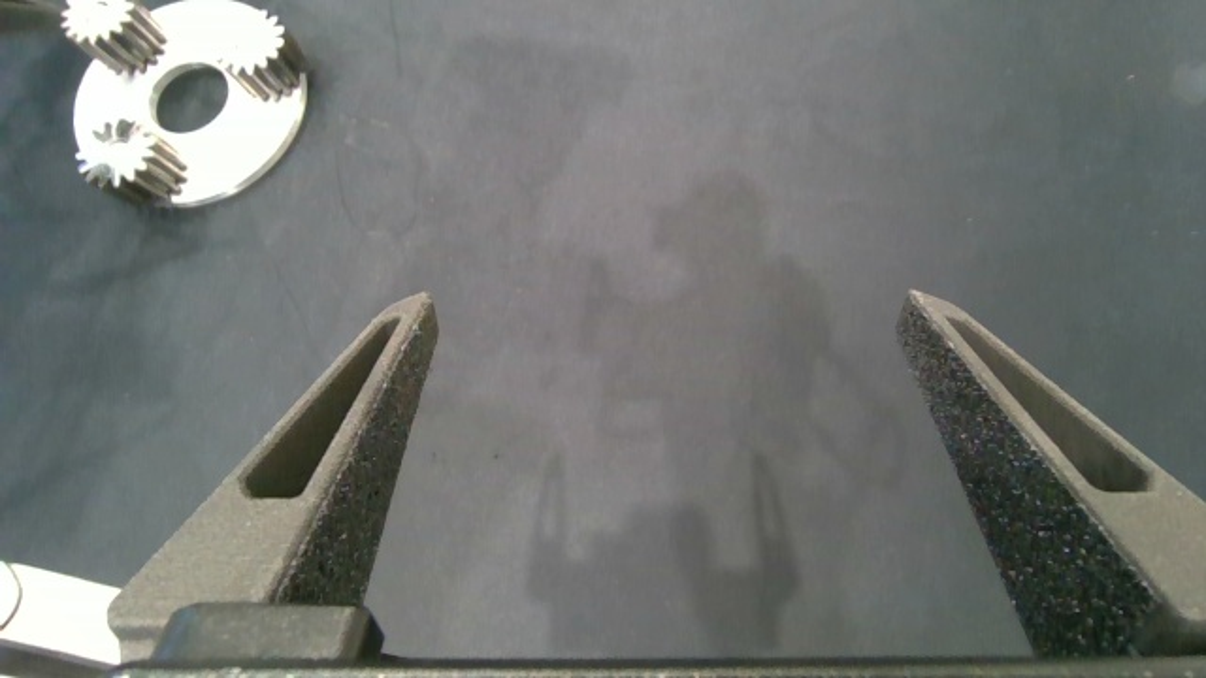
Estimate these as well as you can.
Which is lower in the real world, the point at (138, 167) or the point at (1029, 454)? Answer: point at (138, 167)
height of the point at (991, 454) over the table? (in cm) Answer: 22.1
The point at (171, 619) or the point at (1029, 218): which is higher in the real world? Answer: point at (171, 619)
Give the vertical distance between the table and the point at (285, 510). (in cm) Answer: 24.4
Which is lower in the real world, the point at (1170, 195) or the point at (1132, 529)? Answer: point at (1170, 195)
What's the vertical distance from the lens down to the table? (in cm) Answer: 32.0
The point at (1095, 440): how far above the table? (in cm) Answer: 22.9
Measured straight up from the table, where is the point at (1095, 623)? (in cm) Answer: 23.8
